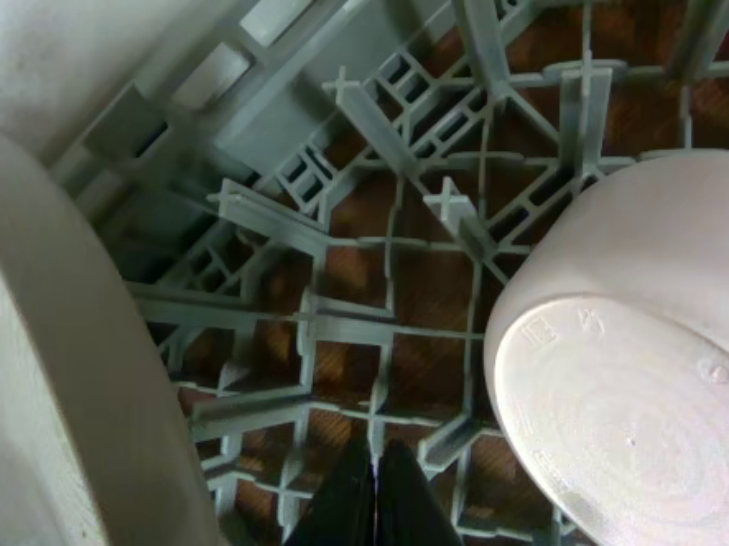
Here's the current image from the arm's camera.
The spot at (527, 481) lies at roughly 8.2 inches from the camera.
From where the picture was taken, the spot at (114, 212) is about 8.9 inches away.
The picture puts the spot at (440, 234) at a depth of 9.0 inches.
